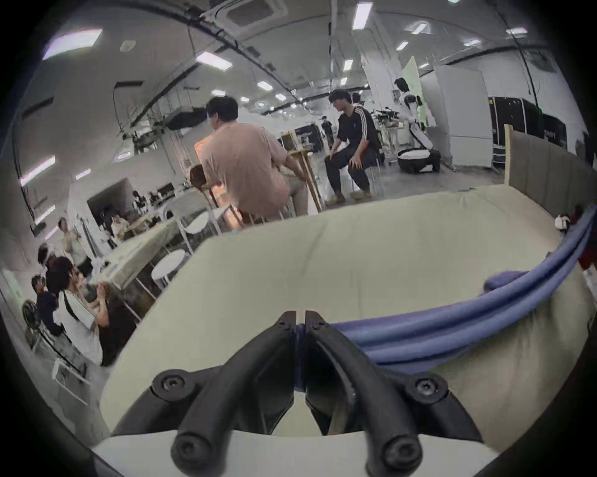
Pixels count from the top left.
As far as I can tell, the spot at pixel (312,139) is 6.73 m from the camera.
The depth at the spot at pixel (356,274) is 0.46 m.
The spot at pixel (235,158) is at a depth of 1.06 m.
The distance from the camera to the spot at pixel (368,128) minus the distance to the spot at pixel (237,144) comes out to 0.42 m.
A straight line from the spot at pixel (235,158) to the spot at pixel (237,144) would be 0.09 m long.
